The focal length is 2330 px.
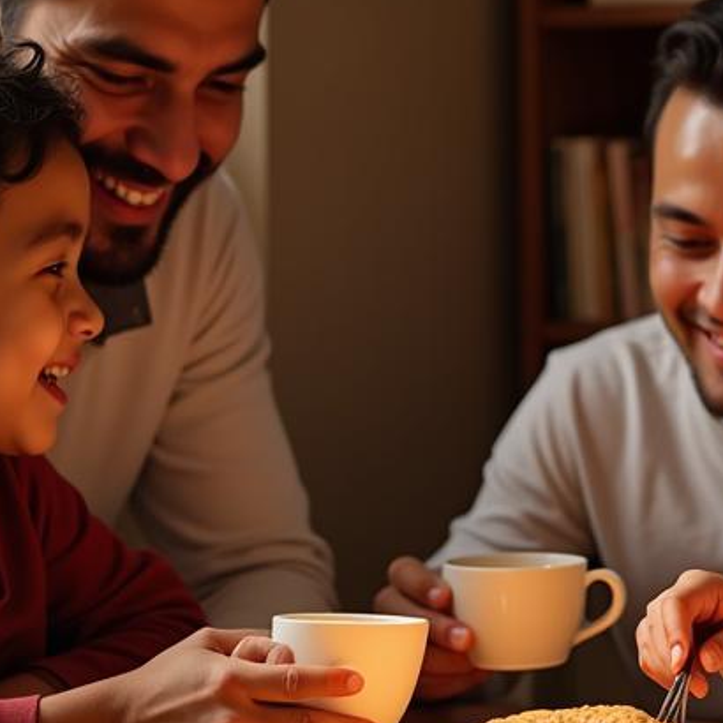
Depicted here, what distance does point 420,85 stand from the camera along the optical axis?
11.5ft

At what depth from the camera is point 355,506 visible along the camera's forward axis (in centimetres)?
342

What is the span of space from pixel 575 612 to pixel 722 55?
2.56ft

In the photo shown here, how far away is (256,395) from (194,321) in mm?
122

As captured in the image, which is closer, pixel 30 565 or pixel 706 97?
pixel 30 565

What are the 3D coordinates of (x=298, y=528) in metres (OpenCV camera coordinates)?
(-0.07, 0.19, 2.60)

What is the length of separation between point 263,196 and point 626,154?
0.63 meters

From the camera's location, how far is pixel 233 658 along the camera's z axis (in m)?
1.64

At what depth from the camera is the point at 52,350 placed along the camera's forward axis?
1.90 m

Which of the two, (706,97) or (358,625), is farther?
(706,97)

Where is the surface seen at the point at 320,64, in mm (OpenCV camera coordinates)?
(-58, -423, 3326)

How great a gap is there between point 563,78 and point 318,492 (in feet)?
2.56

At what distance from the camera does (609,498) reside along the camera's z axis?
104 inches

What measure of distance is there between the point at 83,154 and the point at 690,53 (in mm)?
694

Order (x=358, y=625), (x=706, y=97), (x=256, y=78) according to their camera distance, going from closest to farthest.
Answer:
(x=358, y=625) < (x=706, y=97) < (x=256, y=78)

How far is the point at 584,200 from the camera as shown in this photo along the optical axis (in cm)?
355

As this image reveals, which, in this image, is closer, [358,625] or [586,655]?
[358,625]

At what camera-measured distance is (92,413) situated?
254 cm

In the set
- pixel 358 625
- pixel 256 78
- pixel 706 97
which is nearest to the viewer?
pixel 358 625

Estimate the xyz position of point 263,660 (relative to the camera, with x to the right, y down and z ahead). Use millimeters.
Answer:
(-71, 218, 1714)

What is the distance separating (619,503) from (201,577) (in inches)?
18.7

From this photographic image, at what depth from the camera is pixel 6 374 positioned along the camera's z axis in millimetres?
1871

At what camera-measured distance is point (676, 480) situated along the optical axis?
2.61m
